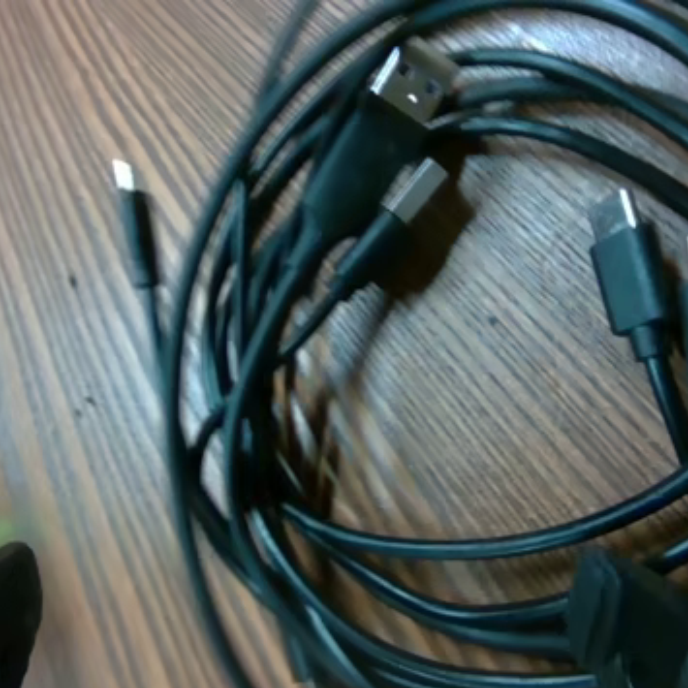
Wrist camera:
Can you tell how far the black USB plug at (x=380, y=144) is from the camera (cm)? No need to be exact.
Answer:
12 centimetres
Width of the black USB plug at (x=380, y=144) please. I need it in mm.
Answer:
14 millimetres
